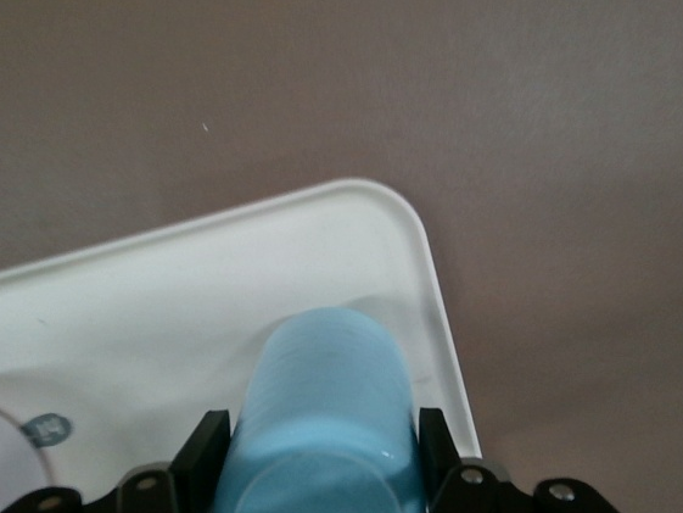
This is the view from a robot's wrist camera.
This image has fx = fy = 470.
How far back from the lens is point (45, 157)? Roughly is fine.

~22 centimetres

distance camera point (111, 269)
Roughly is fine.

~22 centimetres

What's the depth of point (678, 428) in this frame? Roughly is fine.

~23 centimetres

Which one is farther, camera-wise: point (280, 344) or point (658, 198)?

point (658, 198)

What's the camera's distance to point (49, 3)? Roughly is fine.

~22 centimetres

